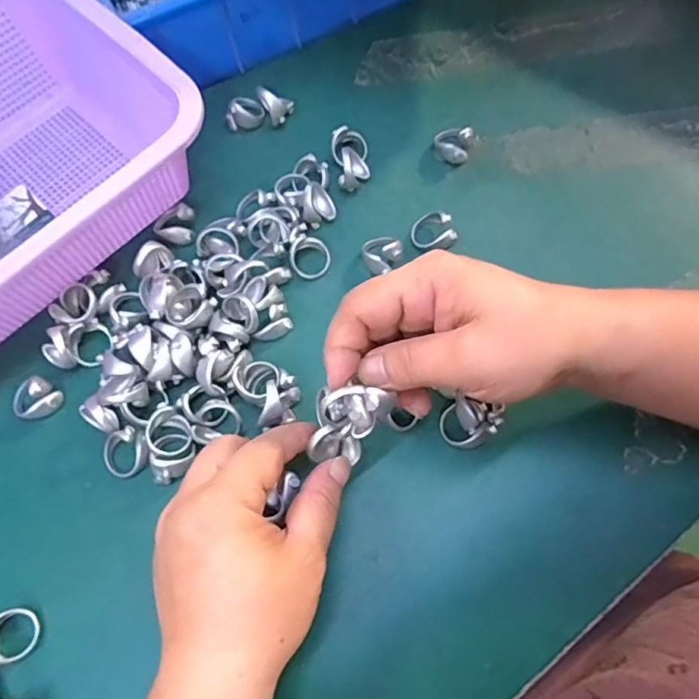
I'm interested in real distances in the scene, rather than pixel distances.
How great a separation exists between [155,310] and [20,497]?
0.413 feet

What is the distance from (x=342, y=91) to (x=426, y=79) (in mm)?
61

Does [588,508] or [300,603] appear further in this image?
[588,508]

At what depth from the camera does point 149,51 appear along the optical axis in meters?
0.323

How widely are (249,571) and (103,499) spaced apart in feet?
0.422

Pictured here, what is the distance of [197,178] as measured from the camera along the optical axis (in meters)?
0.384

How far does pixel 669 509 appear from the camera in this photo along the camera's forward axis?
0.286 metres

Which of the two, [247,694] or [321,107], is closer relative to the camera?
[247,694]

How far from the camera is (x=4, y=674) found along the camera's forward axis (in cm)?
27.2

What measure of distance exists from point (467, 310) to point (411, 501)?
120mm

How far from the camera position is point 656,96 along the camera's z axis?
14.98 inches

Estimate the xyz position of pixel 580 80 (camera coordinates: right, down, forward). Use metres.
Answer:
(0.163, -0.189, 0.392)

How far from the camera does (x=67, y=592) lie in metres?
0.288

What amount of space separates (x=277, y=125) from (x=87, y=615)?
1.047 feet

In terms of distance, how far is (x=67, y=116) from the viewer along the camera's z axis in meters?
0.404

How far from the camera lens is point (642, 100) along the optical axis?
380mm

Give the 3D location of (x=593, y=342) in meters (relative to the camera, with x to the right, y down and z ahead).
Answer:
(0.100, -0.003, 0.225)

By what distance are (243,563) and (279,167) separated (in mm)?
266

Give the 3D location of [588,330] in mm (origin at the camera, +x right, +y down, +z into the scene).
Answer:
(98, -8, 226)

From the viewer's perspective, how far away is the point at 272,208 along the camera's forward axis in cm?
34.8

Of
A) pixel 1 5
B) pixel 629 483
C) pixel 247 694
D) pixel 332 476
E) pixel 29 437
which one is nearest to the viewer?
pixel 247 694

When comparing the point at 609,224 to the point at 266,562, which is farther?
the point at 609,224

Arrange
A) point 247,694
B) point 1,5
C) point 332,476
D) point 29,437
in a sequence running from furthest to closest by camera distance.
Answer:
point 1,5 > point 29,437 > point 332,476 > point 247,694
